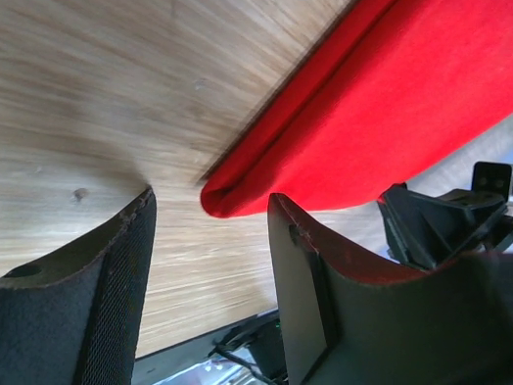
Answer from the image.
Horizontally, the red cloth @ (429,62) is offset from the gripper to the right.
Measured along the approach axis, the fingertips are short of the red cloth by 53 millimeters.
